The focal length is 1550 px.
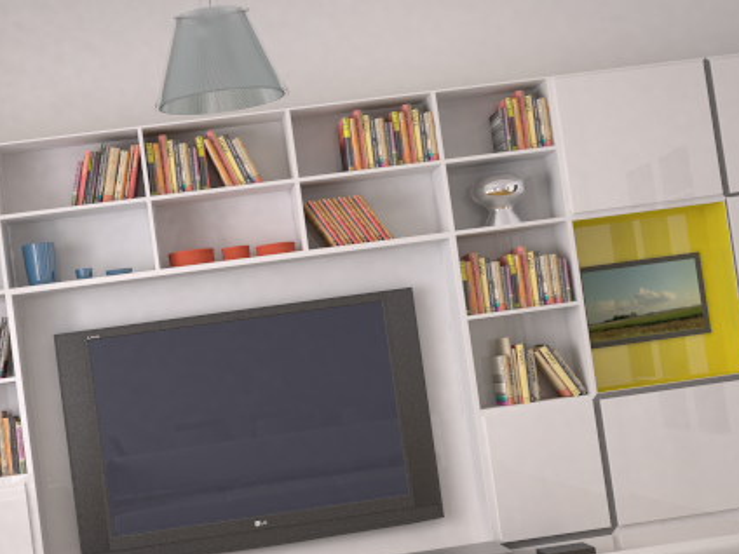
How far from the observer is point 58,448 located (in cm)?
701

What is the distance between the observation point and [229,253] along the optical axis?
22.9 feet

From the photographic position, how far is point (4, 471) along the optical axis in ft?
22.2

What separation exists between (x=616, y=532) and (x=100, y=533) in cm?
232

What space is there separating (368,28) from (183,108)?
2.18 m

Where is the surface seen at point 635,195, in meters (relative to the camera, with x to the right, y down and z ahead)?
(1.21, -0.37, 7.10)

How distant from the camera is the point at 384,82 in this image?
739 cm

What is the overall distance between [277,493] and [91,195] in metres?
1.59

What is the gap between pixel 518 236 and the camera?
733 centimetres

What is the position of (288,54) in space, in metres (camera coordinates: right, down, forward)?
(-0.39, -1.06, 7.34)

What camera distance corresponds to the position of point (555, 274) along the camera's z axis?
23.2ft

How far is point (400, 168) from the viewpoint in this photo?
699 cm

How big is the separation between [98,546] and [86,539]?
6 centimetres

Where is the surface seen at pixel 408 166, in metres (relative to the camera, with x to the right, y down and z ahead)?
(0.18, -0.50, 7.00)

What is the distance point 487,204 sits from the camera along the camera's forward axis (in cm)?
714

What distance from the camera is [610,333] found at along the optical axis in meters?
7.34

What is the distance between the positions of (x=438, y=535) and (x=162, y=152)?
7.14ft

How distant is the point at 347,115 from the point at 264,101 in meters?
1.87
